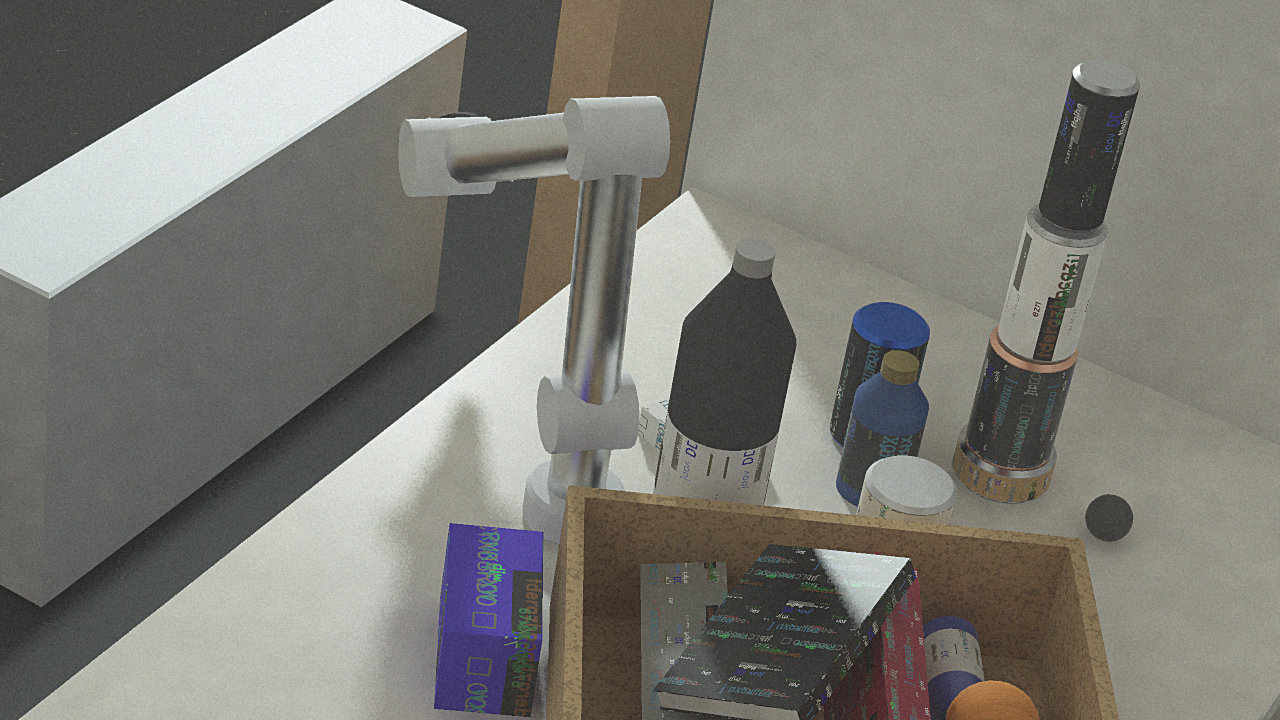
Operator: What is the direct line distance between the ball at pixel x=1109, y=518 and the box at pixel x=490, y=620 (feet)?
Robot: 1.9 feet.
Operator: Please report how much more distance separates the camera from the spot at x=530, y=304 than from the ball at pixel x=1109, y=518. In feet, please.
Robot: 4.1 feet.
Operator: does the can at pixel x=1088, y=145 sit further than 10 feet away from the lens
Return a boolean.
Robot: False
